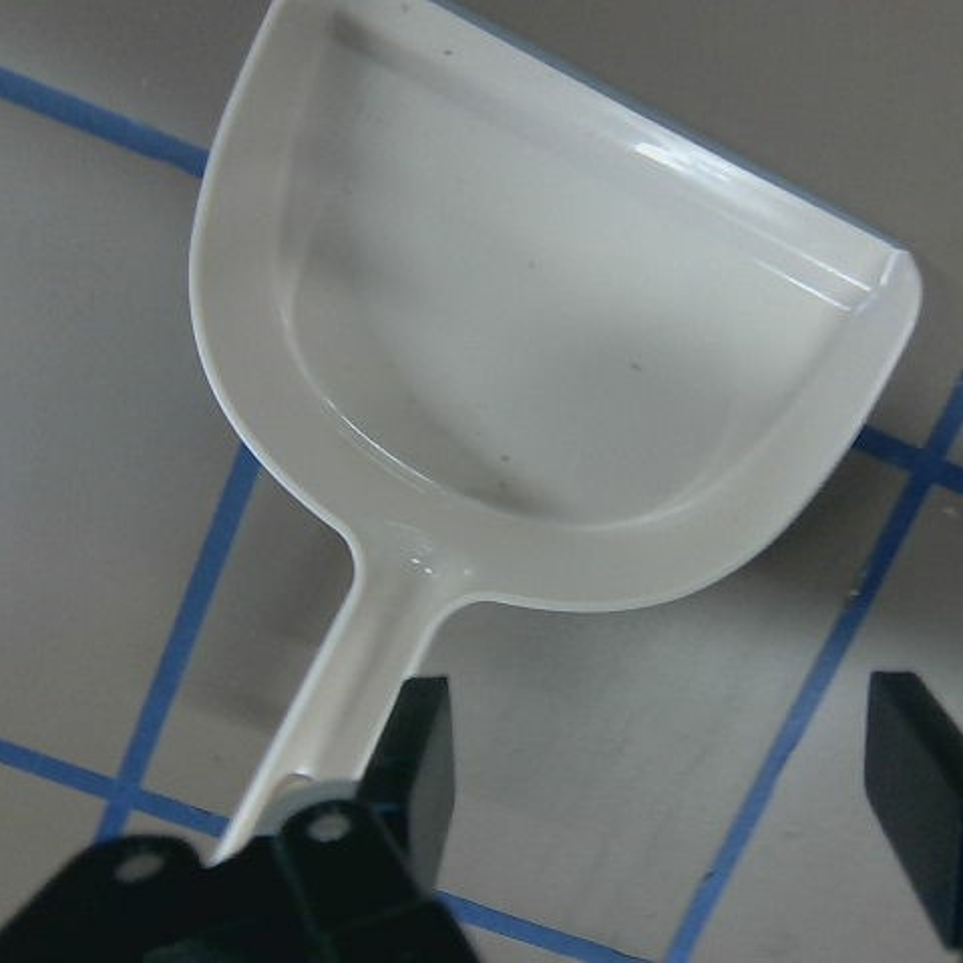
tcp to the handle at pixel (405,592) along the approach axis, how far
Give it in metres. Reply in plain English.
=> The handle at pixel (405,592) lies ahead of the gripper tips, along the gripper axis, by 0.154 m.
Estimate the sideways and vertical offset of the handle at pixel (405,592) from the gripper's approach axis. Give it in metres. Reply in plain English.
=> The in-plane displacement from the gripper axis to the handle at pixel (405,592) amounts to 0.079 m left and 0.033 m down.
